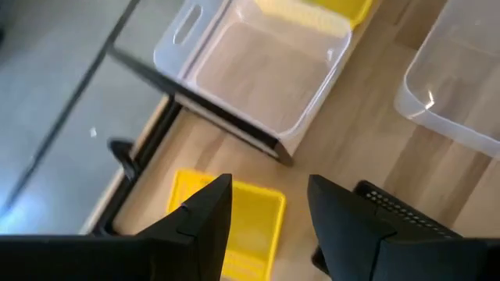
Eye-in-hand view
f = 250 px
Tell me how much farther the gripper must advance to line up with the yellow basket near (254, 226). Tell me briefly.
The yellow basket near (254, 226) is 8.2 in ahead.
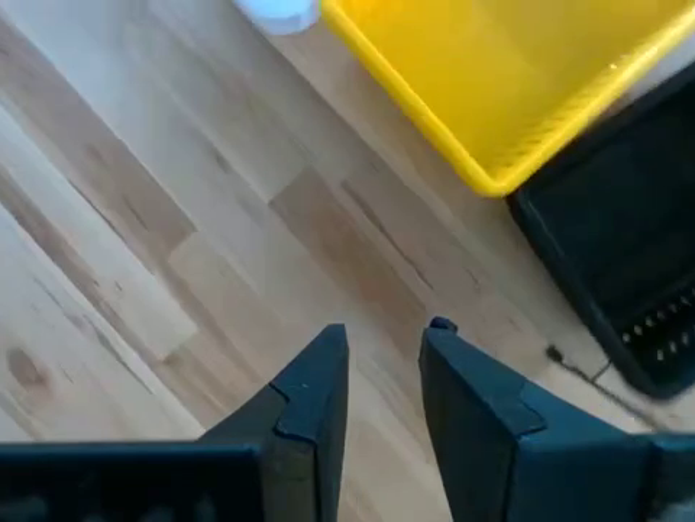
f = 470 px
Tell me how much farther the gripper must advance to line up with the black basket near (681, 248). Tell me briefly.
The black basket near (681, 248) is 7.6 in ahead.
